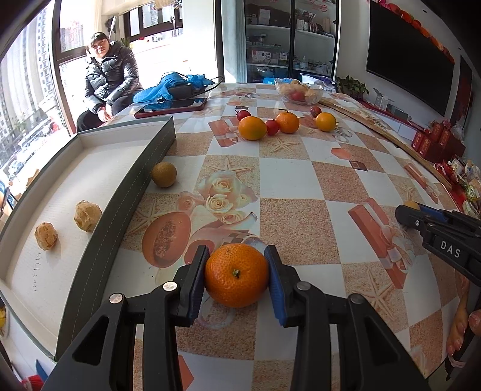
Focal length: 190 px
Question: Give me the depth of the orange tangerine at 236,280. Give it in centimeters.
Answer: 8.7 cm

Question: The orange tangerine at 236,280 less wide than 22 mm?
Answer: no

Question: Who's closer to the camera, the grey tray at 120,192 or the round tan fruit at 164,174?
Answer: the grey tray

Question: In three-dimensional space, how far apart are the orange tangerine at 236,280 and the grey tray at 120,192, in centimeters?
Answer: 11.1 cm

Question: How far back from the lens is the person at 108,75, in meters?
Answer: 0.818 m

